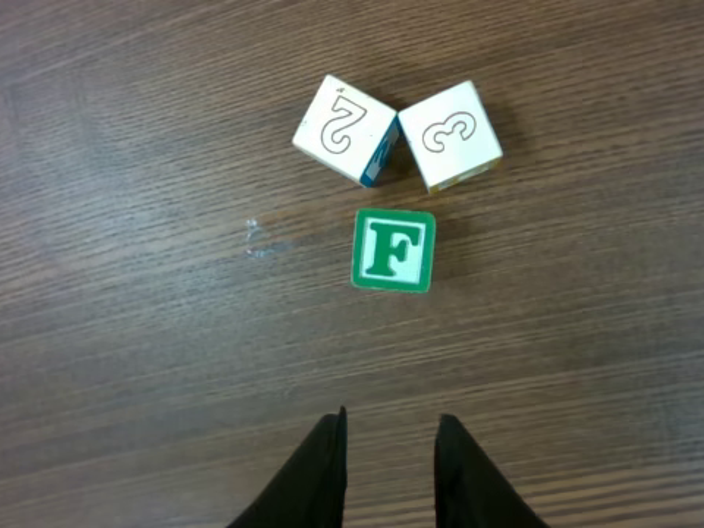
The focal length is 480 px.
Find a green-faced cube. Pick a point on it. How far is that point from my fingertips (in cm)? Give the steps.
Where the fingertips would meet: at (389, 437), depth ≈ 9.5 cm
Green-faced cube: at (392, 250), depth ≈ 17.6 cm
Ahead = object depth - fingertip depth = 17.6 - 9.5 = 8.1 cm
Right of the fingertips ≈ 0.1 cm
Down from the fingertips ≈ -4.0 cm
Total distance = sqrt(ahead^2 + right^2 + down^2) = sqrt(8.1^2 + 0.1^2 + (-4.0)^2) = 9.0 cm
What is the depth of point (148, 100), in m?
0.216
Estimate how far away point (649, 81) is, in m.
0.191
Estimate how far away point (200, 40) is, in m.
0.211
